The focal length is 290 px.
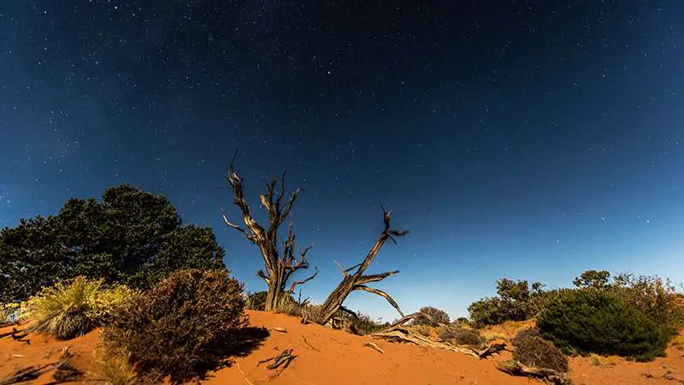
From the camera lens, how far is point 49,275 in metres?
18.8

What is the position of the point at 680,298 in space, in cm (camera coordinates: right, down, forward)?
(2307, 721, 2002)

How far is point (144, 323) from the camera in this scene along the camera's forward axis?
17.3 ft

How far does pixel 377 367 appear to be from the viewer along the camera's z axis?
22.4 ft

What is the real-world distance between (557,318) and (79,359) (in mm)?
19124

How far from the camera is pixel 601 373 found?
10.7 metres

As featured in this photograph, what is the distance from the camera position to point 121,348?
4930 millimetres

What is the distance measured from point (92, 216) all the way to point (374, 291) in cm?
2130

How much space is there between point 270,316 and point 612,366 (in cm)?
1359

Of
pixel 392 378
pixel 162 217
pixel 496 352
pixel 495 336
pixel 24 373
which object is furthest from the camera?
pixel 162 217

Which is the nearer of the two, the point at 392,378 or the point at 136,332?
the point at 136,332

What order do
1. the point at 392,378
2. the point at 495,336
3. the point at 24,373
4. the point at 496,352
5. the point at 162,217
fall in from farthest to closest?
1. the point at 162,217
2. the point at 495,336
3. the point at 496,352
4. the point at 392,378
5. the point at 24,373

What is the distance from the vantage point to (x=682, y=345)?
515 inches

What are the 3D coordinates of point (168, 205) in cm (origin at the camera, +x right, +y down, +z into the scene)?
(-1447, 110, 2439)

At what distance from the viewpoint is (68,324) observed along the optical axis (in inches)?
265

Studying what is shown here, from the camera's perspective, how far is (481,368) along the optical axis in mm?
8109

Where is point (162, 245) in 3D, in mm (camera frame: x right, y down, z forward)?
(-14141, 4131, 23047)

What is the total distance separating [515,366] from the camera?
7.96 m

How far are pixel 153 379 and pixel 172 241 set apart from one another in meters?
20.2

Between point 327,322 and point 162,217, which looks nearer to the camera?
point 327,322

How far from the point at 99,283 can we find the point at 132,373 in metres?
3.93

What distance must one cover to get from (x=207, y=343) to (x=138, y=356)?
1.12 meters
